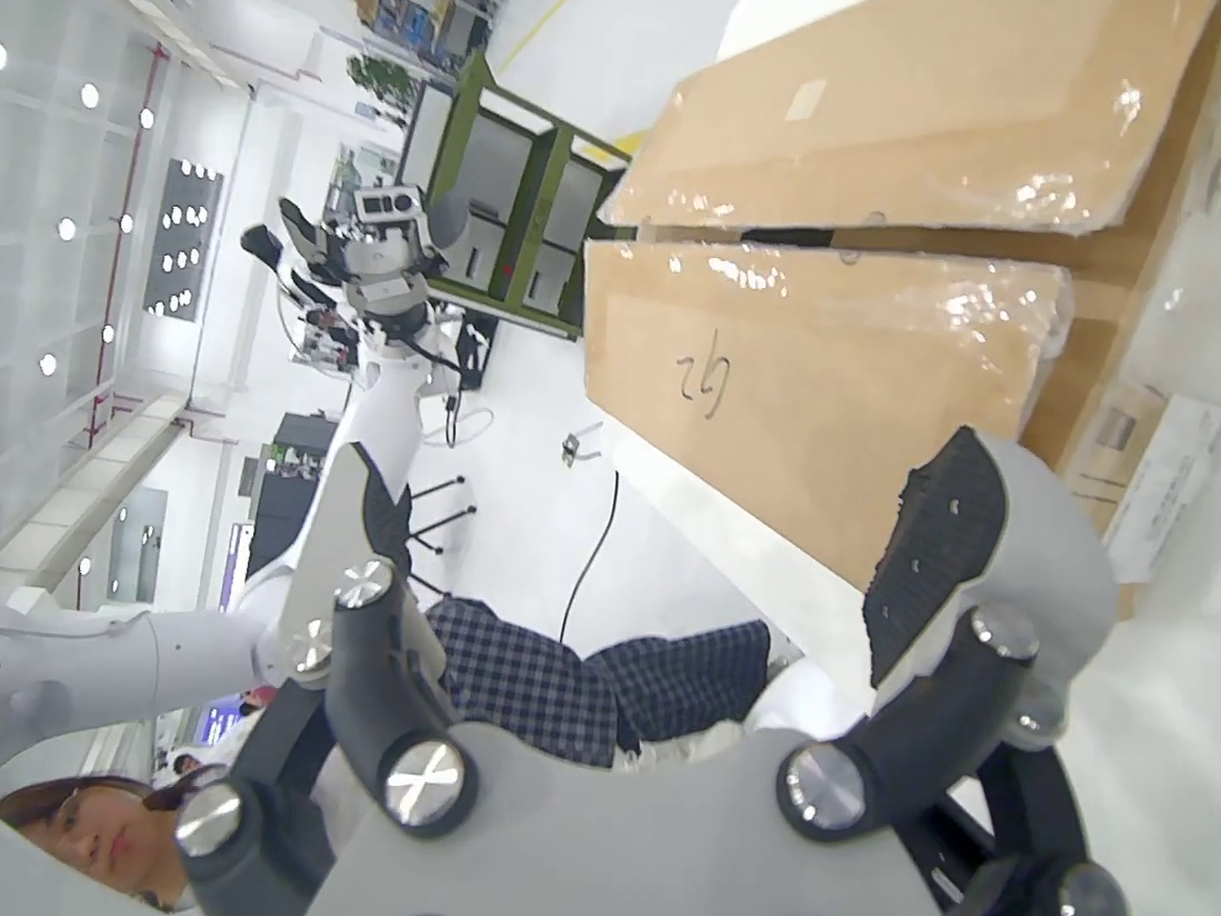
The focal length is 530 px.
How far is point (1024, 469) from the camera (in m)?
0.081
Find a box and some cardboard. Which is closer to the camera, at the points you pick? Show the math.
Box: at (1063, 95), depth ≈ 14.1 cm
Cardboard: at (792, 376), depth ≈ 22.5 cm
Comparison: 14.1 < 22.5
Answer: box
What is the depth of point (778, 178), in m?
0.241
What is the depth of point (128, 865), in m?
0.601
